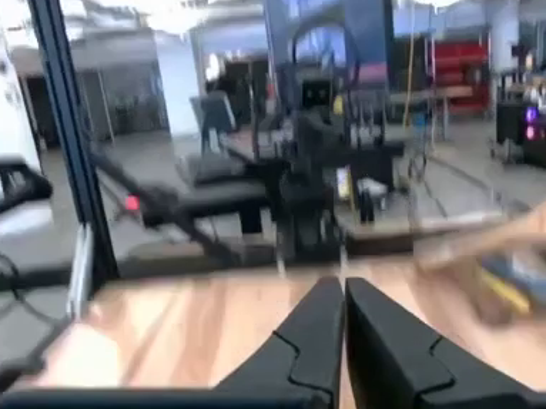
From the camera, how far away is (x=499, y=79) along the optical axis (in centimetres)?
458.2

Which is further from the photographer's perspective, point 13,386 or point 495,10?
point 495,10

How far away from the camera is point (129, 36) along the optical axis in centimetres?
432.2

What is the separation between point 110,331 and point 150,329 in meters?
0.057

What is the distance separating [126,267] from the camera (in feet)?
2.732

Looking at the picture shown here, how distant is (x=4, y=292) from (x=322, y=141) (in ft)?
2.043

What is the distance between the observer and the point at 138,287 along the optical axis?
786mm

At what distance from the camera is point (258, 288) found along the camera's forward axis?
726mm

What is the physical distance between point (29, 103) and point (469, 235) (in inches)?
155.15

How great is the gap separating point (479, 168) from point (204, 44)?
297.7 centimetres

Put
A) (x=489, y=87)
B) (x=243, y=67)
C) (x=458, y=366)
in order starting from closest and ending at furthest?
(x=458, y=366) → (x=243, y=67) → (x=489, y=87)

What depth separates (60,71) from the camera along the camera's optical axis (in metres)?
0.733

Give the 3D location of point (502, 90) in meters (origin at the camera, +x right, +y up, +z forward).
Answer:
(2.337, 1.160, 4.608)

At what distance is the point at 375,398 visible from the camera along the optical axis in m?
0.076

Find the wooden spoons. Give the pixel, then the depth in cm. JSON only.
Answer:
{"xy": [542, 230], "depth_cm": 53.0}

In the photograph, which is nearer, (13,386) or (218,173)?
(13,386)

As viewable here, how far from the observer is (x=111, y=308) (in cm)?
71.7

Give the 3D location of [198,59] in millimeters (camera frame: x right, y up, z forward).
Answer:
(-684, 1353, 4411)
